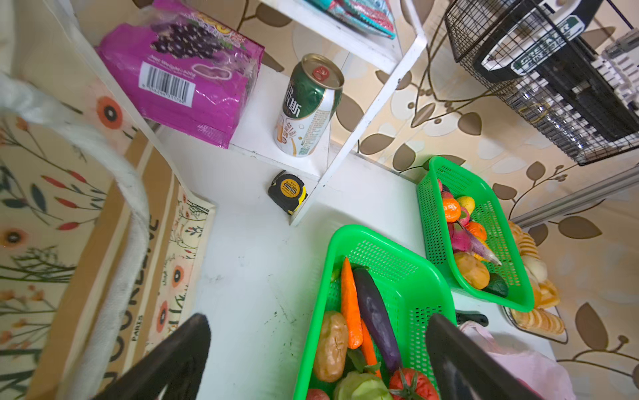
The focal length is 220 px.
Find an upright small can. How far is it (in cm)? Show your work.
Location: (308, 107)
Opposite edges: (283, 98), (334, 114)
Apparent span = √((334 - 283)² + (114 - 98)²) = 53 px
Physical span ≈ 6.5 cm
Distance from the camera = focal length · physical span / apparent span = 220 · 6.5 / 53 = 27.0 cm
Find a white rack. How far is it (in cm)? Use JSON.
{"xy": [257, 117], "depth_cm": 34.0}
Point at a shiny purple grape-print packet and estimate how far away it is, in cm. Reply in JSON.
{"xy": [186, 79], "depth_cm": 22.6}
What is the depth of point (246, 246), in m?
0.408
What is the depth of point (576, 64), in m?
0.315
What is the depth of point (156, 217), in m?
0.248
